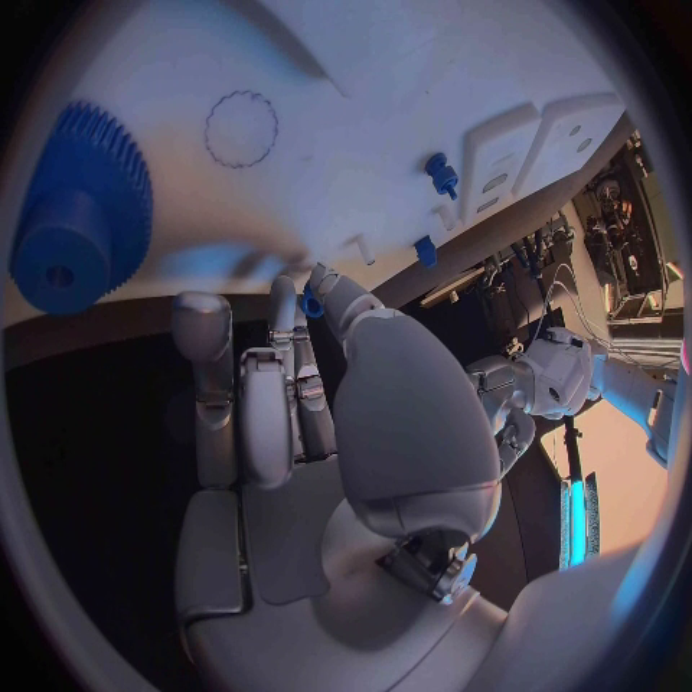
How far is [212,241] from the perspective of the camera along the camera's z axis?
7.7 cm

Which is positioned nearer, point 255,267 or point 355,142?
point 355,142

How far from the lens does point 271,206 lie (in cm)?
7.9

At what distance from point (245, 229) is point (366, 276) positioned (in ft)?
0.55

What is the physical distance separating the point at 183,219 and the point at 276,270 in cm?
7.6

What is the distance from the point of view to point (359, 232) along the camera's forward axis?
135 millimetres

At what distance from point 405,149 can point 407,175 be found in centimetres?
2.0

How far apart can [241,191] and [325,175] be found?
37mm

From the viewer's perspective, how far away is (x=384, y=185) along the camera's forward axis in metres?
0.10

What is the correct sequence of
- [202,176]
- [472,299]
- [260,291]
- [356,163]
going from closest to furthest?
[202,176], [356,163], [260,291], [472,299]

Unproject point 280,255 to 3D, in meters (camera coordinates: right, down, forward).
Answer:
(-0.039, -0.047, 0.119)

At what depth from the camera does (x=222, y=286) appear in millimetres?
114

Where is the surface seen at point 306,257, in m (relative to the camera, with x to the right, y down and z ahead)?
(-0.025, -0.051, 0.134)

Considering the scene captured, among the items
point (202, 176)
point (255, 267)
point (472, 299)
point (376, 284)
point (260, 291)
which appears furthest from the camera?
point (472, 299)

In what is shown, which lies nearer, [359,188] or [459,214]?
[359,188]

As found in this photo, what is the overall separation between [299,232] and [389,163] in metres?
0.06

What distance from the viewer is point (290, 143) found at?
0.06 metres

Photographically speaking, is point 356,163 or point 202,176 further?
point 356,163

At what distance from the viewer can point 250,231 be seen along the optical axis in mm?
86

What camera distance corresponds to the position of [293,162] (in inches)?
2.47

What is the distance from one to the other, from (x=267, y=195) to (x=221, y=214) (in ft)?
0.07

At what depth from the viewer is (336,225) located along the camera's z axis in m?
0.12

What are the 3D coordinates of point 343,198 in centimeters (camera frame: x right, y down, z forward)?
(0.2, -6.4, 9.5)
